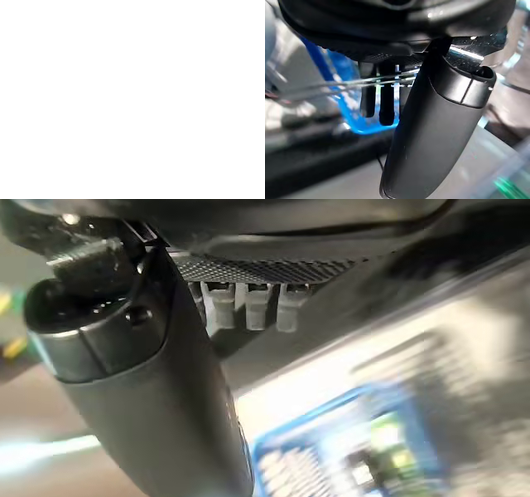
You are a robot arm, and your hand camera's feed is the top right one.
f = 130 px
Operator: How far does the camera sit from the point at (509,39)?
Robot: 83.6 cm
